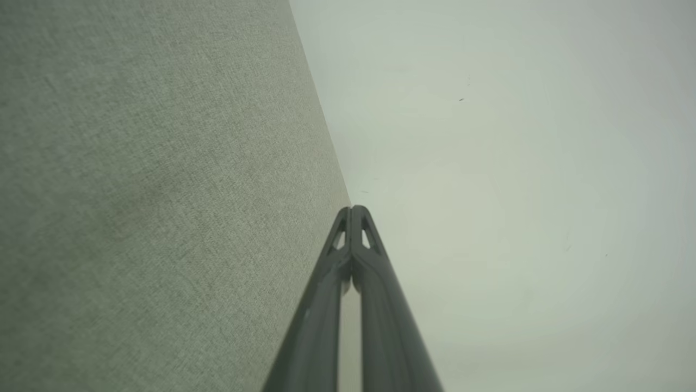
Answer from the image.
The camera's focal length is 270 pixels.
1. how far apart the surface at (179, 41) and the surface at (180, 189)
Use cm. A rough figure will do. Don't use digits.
ten centimetres
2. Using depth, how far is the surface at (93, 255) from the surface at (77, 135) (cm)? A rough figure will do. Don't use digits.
five centimetres
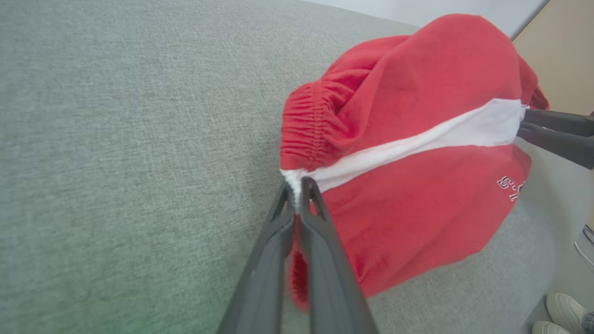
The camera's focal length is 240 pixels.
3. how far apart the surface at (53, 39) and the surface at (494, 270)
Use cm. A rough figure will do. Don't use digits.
thirty-four centimetres
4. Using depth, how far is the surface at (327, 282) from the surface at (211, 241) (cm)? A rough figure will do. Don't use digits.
seven centimetres
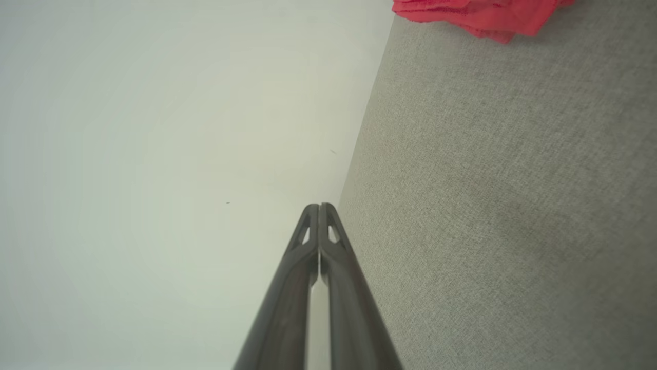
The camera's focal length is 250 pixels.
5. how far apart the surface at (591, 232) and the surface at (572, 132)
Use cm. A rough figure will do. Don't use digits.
five centimetres
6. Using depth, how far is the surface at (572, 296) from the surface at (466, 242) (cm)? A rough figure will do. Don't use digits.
seven centimetres
